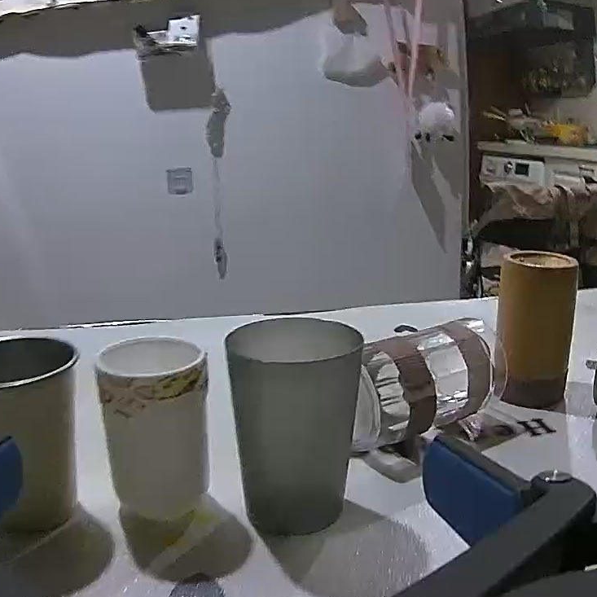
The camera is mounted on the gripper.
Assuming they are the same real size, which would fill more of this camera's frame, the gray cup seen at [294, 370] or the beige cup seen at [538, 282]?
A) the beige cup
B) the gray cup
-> B
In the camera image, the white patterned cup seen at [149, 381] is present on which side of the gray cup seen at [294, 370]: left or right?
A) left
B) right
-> A
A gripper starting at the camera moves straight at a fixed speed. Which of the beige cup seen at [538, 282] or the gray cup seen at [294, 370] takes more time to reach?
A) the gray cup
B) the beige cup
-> B
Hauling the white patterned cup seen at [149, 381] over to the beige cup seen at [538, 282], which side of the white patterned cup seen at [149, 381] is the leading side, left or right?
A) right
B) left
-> A
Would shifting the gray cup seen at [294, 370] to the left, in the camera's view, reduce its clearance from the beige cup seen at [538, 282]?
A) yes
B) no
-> B
